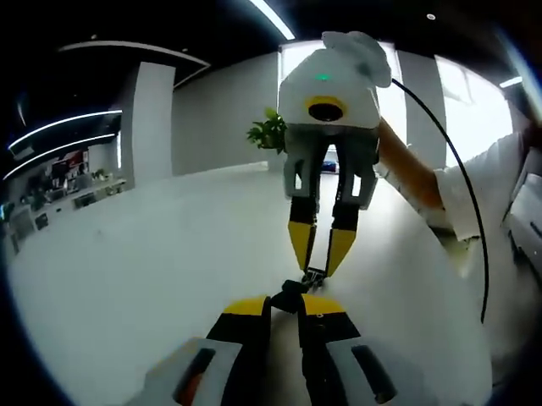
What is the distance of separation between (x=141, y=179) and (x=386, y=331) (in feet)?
9.564

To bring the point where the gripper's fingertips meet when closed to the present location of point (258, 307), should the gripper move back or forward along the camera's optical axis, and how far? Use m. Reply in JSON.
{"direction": "back", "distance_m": 0.033}

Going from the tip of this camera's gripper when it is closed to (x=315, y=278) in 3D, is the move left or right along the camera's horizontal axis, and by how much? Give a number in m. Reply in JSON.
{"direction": "right", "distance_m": 0.038}

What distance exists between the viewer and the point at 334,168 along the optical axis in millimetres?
923

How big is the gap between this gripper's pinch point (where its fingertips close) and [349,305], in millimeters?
70

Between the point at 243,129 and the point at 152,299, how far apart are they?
8.898ft

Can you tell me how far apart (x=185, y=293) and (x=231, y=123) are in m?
2.849

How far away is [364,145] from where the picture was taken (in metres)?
0.141

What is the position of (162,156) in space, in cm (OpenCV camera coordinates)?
(-182.1, -87.8, 228.8)

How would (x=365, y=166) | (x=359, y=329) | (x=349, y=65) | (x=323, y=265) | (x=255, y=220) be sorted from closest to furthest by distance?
1. (x=349, y=65)
2. (x=359, y=329)
3. (x=365, y=166)
4. (x=323, y=265)
5. (x=255, y=220)

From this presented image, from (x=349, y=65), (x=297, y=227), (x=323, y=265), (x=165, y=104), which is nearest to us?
(x=349, y=65)

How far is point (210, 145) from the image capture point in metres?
2.768

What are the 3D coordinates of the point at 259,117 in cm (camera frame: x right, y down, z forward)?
(-27.3, -137.0, 230.3)

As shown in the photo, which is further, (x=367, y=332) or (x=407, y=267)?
(x=407, y=267)

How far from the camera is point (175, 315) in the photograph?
11.6 cm

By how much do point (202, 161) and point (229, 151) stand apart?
0.634 m

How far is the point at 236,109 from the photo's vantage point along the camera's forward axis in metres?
2.384

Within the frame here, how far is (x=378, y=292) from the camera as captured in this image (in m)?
0.140

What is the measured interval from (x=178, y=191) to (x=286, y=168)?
1.790 feet

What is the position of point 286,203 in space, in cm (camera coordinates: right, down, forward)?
(1.8, -2.2, 40.9)

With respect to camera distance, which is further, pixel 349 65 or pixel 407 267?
pixel 407 267

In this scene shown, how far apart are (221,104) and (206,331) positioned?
3.113 meters

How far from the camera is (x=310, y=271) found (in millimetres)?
172

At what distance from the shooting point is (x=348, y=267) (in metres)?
0.182

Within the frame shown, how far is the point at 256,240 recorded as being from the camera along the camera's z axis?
0.246m

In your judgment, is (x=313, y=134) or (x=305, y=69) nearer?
(x=305, y=69)

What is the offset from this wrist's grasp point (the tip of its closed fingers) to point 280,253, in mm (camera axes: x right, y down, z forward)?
(5, -1, 91)
